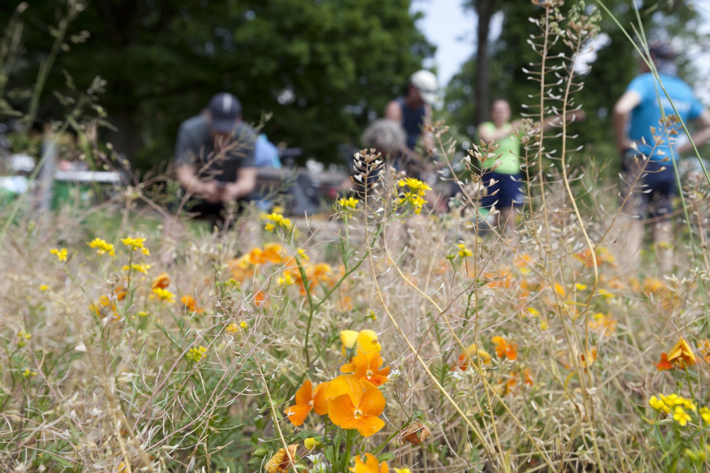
[request] Is the breadth of the blue cycling jersey smaller than 0.7 ft? Answer yes or no.
[reply] no
